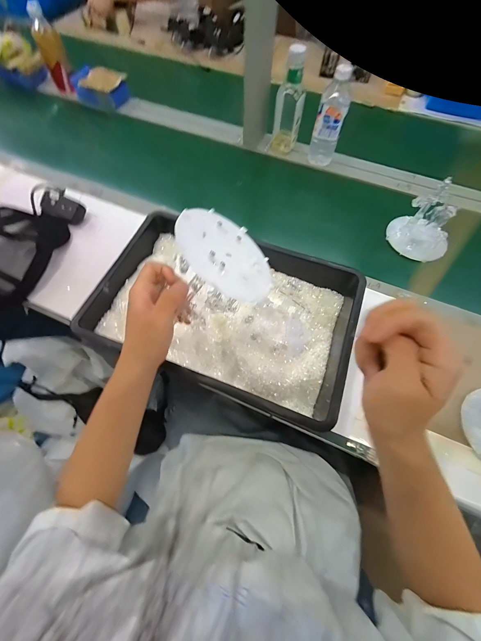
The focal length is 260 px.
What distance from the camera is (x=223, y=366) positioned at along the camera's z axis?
0.445 meters

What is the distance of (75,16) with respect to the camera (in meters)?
1.018

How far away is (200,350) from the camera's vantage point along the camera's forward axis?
448 mm

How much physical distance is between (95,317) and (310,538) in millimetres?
486

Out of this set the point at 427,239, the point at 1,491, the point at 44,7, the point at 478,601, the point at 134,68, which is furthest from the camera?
the point at 44,7

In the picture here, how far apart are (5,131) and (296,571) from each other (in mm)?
1447

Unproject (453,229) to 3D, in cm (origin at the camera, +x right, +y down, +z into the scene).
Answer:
(53.2, -22.8, 65.5)

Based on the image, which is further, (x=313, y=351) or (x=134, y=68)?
(x=134, y=68)

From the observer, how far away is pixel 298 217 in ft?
2.909

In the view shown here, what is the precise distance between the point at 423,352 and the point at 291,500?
35.3 centimetres

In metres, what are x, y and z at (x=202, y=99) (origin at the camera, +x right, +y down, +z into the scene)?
(-0.153, -0.884, 1.045)

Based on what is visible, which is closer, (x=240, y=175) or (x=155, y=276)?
(x=155, y=276)

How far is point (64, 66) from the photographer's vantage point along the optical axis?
788mm

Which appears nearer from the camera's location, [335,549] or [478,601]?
[478,601]

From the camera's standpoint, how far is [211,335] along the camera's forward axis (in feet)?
1.499

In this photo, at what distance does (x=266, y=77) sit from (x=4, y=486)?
4.139ft

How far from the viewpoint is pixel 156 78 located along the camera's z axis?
3.116ft

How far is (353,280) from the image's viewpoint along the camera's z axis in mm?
448

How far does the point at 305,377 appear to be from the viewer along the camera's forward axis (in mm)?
425

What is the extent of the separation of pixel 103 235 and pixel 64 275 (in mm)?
130

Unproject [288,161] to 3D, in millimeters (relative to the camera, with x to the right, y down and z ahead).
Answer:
(139, -461, 756)

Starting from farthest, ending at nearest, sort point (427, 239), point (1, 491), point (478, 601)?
1. point (1, 491)
2. point (427, 239)
3. point (478, 601)

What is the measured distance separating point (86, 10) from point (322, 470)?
5.701 feet
